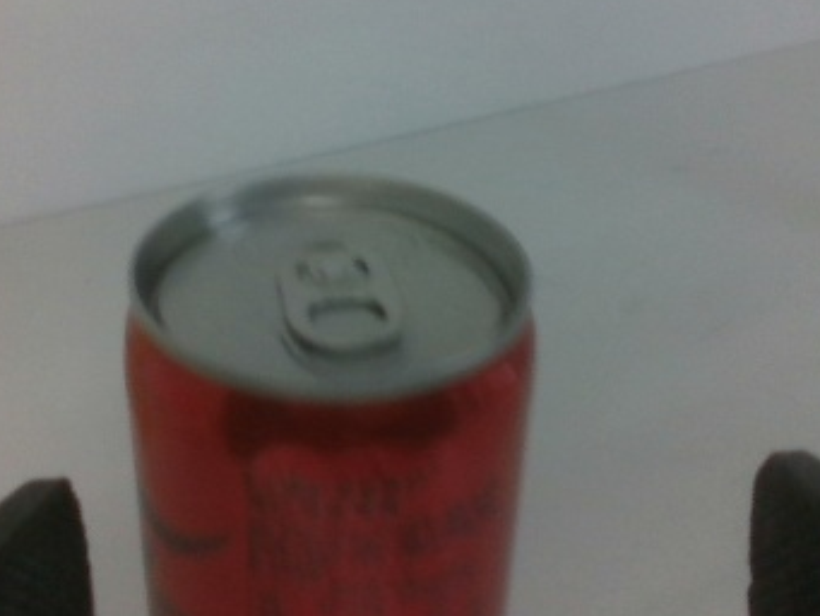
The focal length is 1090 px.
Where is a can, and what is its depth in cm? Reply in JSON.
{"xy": [333, 323], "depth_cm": 17.5}
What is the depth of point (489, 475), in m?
0.166
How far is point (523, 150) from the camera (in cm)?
54.7
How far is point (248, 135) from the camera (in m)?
0.498
